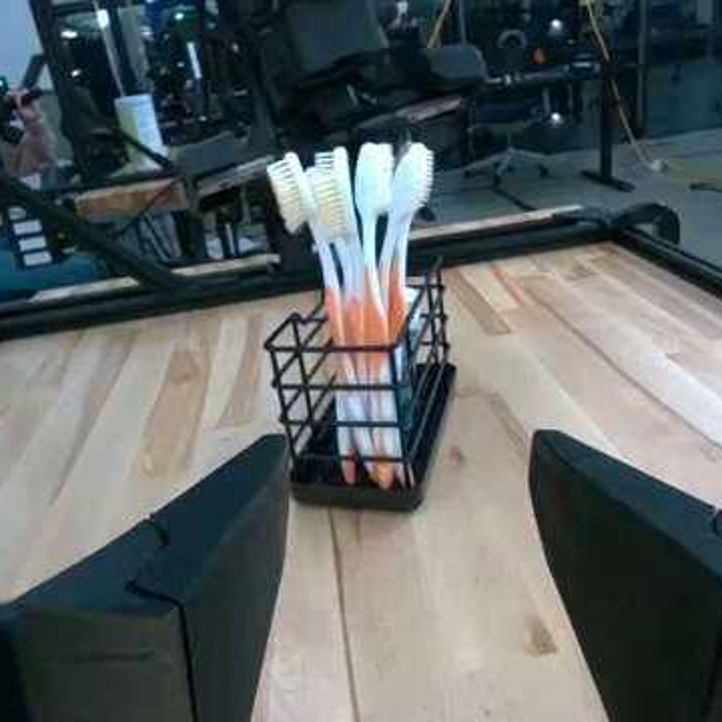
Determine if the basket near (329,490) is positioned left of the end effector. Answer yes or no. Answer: yes
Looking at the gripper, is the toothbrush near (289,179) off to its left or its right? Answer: left
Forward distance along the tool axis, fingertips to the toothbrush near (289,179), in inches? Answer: about 9 inches
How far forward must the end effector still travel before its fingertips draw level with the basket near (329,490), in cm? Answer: about 22 centimeters
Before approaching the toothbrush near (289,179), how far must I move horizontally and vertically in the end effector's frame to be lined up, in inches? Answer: 2 inches to the left / 1 inch up
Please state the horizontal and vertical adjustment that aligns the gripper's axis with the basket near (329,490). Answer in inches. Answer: 1 inch to the left, 6 inches down
